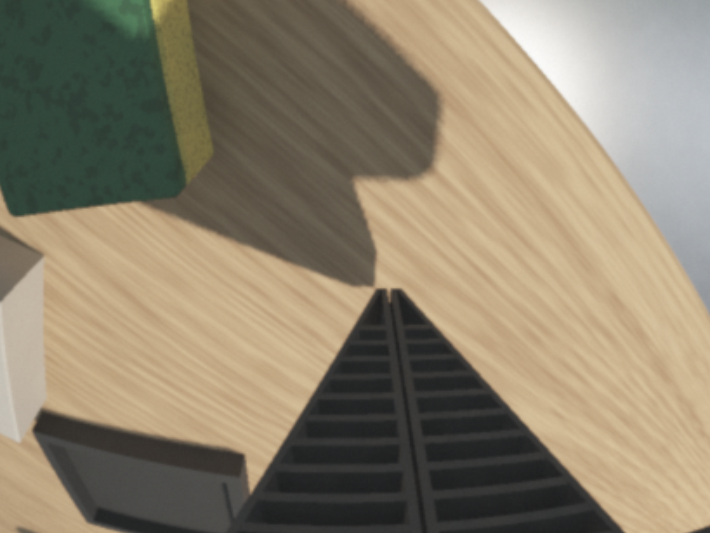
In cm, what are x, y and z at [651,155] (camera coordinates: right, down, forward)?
(58.6, -21.2, 81.0)

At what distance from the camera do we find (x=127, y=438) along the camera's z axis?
19.7cm

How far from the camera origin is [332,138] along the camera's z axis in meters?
0.13

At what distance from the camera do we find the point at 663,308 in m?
0.15

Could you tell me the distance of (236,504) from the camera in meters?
0.20

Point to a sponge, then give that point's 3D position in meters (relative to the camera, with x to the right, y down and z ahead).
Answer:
[78, 28], at (-0.060, -0.050, 0.083)

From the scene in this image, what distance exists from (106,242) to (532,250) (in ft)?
0.45

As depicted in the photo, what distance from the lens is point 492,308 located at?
0.15 meters

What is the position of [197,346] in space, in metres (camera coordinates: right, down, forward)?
(-0.057, 0.029, 0.167)

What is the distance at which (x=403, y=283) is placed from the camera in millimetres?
150

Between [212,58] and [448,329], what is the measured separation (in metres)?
0.11

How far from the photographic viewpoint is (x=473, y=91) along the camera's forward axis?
117 millimetres

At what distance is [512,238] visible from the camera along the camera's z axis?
5.53 inches

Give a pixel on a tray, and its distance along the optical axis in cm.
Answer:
(143, 490), 22.3 cm

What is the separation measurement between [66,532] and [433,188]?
358mm
